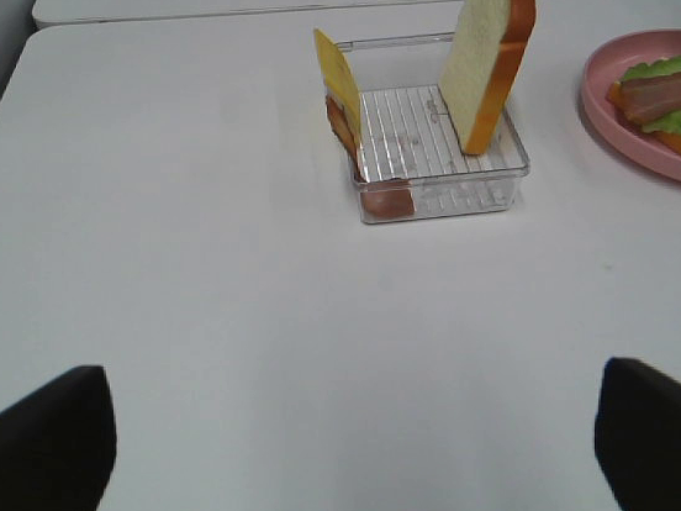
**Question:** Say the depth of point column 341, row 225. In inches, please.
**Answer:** Looks like 18.9 in.

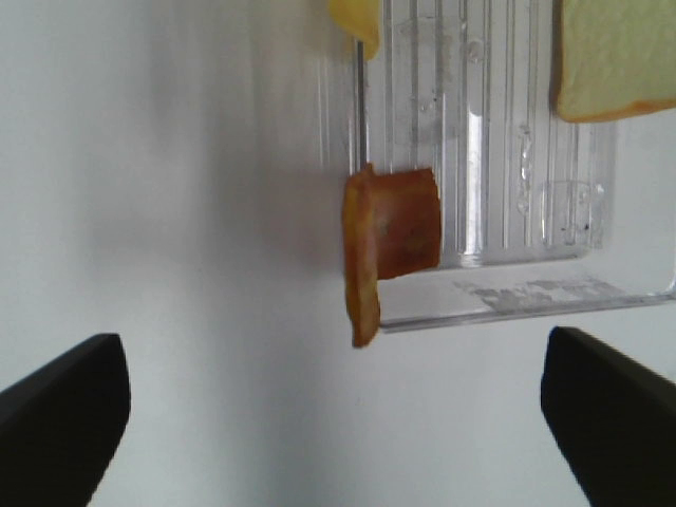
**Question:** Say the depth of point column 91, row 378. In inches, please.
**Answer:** Looks like 4.0 in.

